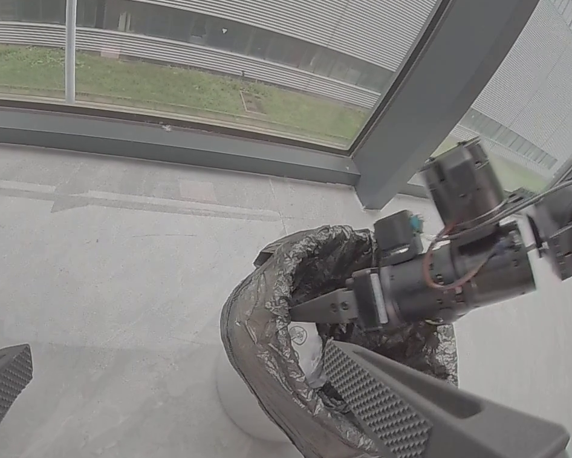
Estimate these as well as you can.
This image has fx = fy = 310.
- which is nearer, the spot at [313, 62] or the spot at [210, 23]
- The spot at [210, 23].
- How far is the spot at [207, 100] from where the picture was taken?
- Estimated at 63 centimeters.
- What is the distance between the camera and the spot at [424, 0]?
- Depth: 59 centimeters.
